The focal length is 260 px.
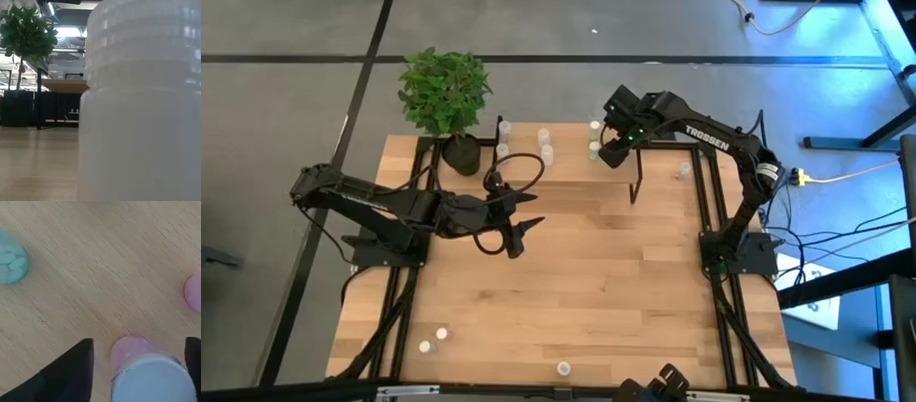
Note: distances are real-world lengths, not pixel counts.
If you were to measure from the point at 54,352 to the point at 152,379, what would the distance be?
77mm

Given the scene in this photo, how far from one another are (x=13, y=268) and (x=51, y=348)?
4.5 cm

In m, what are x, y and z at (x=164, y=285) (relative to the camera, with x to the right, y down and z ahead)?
(0.035, -0.009, 0.135)

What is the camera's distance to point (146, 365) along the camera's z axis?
0.07 metres

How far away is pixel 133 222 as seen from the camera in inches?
5.30

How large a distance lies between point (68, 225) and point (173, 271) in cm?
6.1

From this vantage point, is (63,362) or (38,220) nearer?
(63,362)

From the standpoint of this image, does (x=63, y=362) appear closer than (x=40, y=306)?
Yes

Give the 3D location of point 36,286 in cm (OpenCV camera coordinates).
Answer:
(-3.3, -0.8, 13.6)

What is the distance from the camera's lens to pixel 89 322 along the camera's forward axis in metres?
0.14

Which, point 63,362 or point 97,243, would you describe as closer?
point 63,362

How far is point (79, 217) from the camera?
13.5 cm

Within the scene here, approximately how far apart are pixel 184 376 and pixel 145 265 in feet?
0.25

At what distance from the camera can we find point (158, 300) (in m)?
0.14

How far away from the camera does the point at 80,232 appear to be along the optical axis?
135mm

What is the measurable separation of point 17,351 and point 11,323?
0.58 inches

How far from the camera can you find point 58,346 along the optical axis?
0.14m

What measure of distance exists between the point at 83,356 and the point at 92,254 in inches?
2.61

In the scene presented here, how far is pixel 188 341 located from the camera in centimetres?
10.4

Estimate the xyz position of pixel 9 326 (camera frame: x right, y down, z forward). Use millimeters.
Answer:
(-47, 13, 137)

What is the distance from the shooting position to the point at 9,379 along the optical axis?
0.450ft
